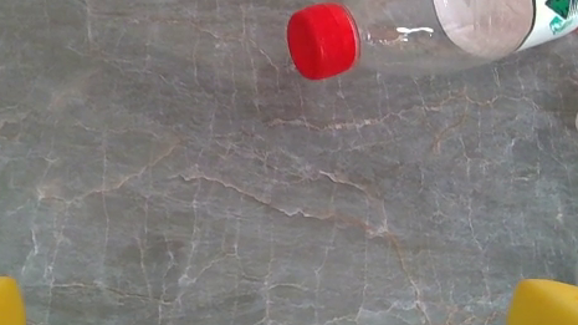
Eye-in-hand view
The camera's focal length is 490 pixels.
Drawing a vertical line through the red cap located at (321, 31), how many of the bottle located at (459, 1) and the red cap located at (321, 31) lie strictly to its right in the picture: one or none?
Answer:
One.
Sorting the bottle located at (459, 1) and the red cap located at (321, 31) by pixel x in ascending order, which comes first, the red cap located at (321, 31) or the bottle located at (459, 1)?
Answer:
The red cap.
